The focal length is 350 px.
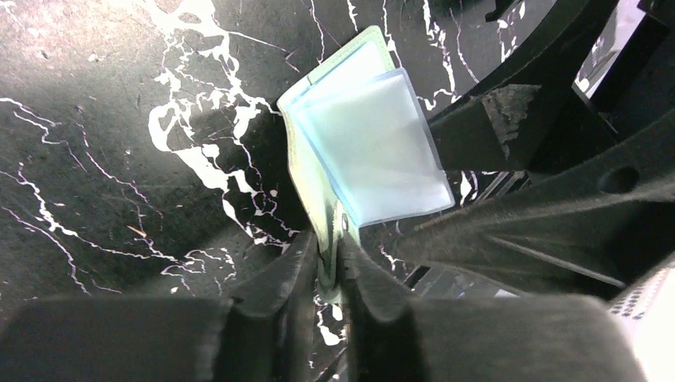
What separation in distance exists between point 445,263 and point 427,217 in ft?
0.497

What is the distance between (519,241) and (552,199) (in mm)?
24

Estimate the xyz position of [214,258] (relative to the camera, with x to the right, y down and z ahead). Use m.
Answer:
(-0.063, 0.034, 0.184)

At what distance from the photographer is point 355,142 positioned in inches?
5.98

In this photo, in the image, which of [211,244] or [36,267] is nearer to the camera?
[36,267]

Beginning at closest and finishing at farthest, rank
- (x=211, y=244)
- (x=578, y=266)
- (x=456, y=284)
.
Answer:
(x=578, y=266)
(x=211, y=244)
(x=456, y=284)

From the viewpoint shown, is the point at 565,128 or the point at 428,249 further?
the point at 565,128

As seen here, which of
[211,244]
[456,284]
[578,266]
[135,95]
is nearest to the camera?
[578,266]

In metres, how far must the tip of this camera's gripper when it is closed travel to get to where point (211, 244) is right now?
0.070

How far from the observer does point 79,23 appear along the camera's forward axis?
129 millimetres

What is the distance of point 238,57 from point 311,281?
4.49 inches

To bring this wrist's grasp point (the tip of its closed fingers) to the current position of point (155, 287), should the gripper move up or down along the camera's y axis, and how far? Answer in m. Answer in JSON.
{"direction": "down", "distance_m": 0.028}

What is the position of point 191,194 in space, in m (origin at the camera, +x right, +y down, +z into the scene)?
(-0.069, 0.000, 0.169)

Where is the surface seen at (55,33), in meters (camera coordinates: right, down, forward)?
(-0.102, -0.059, 0.125)

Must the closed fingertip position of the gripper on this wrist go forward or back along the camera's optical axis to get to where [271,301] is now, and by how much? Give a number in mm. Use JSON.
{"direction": "back", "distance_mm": 74}

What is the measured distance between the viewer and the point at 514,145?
0.572 feet

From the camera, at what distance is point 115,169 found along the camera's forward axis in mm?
147

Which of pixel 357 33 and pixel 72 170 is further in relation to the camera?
pixel 357 33

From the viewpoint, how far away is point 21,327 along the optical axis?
3.2 centimetres

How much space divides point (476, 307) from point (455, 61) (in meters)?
0.272

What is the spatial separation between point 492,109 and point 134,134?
16.3cm

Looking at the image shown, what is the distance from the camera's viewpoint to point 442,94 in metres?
0.266

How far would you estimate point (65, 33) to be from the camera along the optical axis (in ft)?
0.417

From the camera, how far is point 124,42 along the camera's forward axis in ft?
0.454

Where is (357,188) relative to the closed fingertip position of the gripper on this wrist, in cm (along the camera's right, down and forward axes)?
(1.4, -2.1, 1.1)

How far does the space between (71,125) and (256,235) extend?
0.100 metres

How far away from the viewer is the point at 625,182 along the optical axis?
9.7 cm
